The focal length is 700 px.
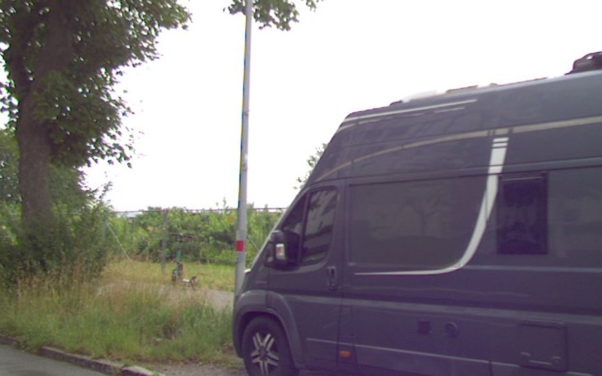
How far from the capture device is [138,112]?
43.4ft

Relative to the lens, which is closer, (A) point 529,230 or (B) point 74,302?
(A) point 529,230

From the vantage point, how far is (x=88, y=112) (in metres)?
13.1

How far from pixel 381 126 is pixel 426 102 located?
0.46m

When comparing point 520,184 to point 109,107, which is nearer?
point 520,184

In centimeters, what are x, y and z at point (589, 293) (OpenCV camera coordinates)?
(190, 68, 443)

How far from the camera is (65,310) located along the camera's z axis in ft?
36.9

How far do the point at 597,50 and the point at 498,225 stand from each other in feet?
4.50

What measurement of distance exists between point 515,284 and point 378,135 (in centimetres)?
179

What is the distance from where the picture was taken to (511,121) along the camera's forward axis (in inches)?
199

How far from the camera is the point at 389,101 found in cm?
611

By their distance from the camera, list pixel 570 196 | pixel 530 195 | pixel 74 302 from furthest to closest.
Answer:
pixel 74 302, pixel 530 195, pixel 570 196

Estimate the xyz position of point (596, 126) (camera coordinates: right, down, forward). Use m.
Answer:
(1.97, -0.40, 4.49)

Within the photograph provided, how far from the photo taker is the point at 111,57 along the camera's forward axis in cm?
1336

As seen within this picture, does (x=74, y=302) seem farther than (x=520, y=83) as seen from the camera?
Yes

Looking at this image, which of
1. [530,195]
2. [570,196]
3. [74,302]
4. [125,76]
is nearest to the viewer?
[570,196]

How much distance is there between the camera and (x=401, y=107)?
19.2ft

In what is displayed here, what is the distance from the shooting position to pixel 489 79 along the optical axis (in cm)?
536

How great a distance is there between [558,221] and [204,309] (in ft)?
21.8

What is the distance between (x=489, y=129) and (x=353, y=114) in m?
1.47

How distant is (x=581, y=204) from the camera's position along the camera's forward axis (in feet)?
14.8

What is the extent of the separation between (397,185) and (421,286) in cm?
83

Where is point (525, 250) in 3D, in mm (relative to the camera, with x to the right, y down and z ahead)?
(1599, 431, 4835)
